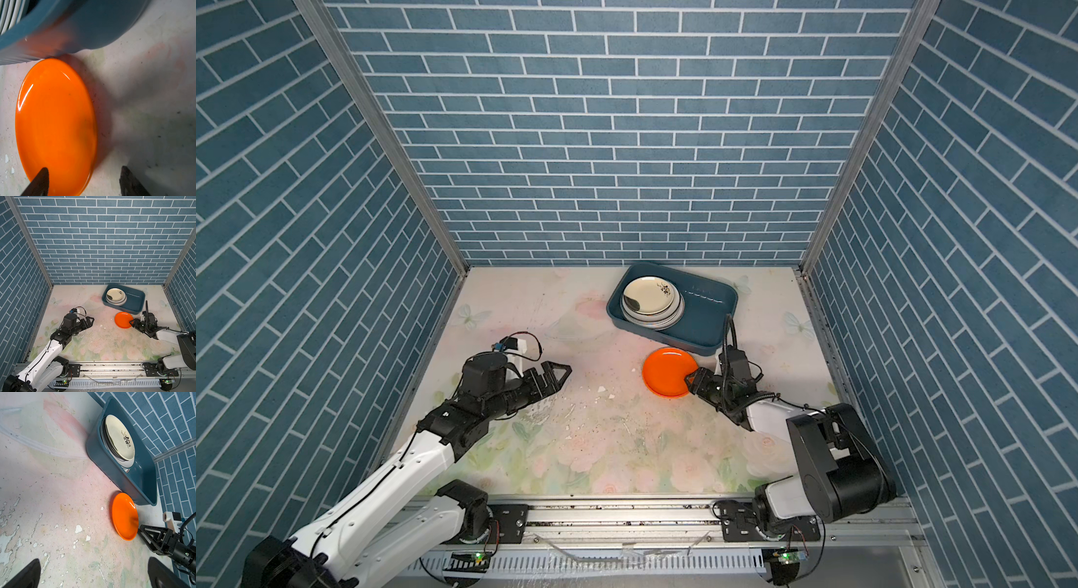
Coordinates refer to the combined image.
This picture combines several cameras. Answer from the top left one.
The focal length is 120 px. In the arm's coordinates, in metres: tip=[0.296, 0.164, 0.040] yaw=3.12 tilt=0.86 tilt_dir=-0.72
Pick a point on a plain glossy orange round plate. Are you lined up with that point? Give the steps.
Plain glossy orange round plate: pixel (56, 122)
Spot straight below the gripper: (91, 166)
Gap right in the image ≈ -0.052 m
Gap up in the image ≈ 0.033 m
Image right, in the arm's axes = (cos(yaw), sin(yaw)) = (cos(3.12), sin(3.12)) = (-1.000, 0.022)
Image up, in the arm's axes = (-sin(yaw), cos(yaw)) = (-0.022, -1.000)
Move = gap right · image right + gap up · image up = -0.052 · (-1.000, 0.022) + 0.033 · (-0.022, -1.000) = (0.051, -0.034) m
Target = tip + move = (0.296, 0.164) + (0.051, -0.034) = (0.347, 0.130) m
Length of the move = √(0.051² + (-0.034)²) = 0.061 m
Lined up (within 0.02 m)? 0.061 ≥ 0.02, so no
